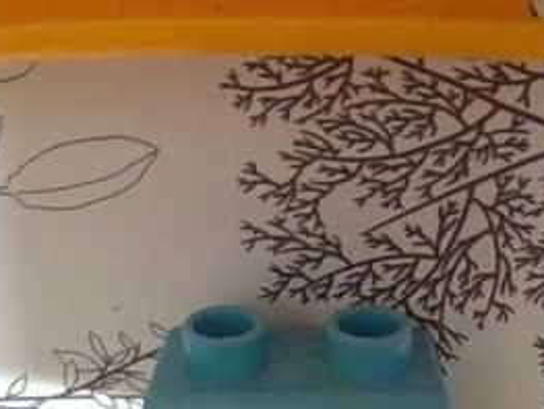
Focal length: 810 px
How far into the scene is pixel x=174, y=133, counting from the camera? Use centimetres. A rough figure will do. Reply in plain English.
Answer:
Pixel x=174, y=133 is at a depth of 10 centimeters.
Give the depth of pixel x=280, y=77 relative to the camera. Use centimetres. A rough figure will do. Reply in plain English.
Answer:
From where the picture was taken, pixel x=280, y=77 is about 9 centimeters away.
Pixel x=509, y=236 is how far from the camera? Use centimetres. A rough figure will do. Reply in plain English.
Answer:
The z-distance from the camera to pixel x=509, y=236 is 9 centimeters.
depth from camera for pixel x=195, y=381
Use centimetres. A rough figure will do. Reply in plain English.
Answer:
The camera sees pixel x=195, y=381 at a depth of 9 centimeters.
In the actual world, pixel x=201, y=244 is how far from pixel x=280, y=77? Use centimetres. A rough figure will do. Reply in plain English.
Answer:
Measured in 3D, the distance from pixel x=201, y=244 to pixel x=280, y=77 is 2 centimeters.
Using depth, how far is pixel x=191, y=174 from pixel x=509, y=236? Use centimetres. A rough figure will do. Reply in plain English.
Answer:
Pixel x=191, y=174 and pixel x=509, y=236 are 4 centimeters apart.
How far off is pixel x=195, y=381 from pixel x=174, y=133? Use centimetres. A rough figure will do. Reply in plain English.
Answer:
From pixel x=174, y=133 to pixel x=195, y=381 it is 3 centimeters.
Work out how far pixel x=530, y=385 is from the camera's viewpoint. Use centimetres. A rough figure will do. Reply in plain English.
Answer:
From where the picture was taken, pixel x=530, y=385 is about 10 centimeters away.
